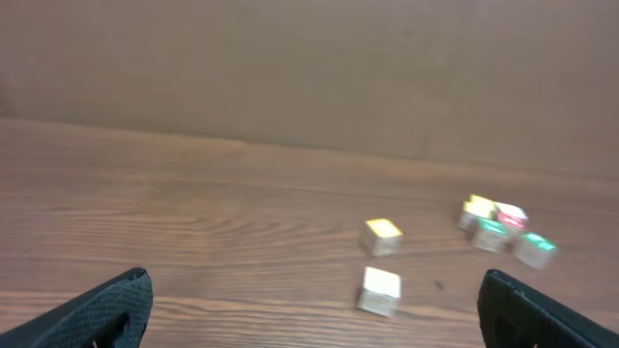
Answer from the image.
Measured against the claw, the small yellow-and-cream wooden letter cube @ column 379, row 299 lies right.
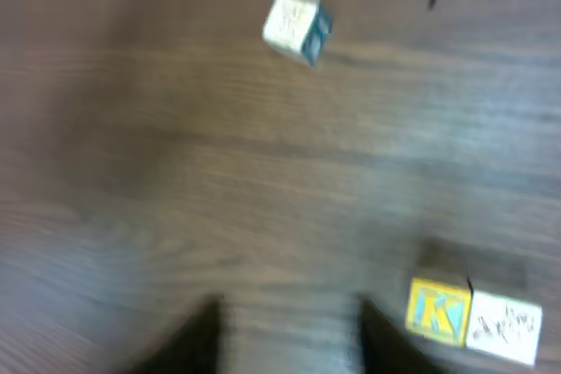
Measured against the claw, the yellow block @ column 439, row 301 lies right.
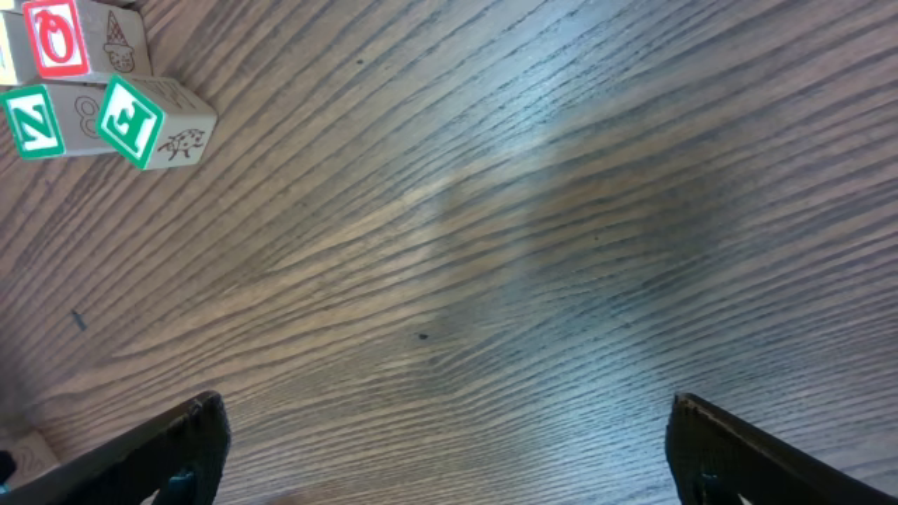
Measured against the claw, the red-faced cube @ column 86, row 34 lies left.
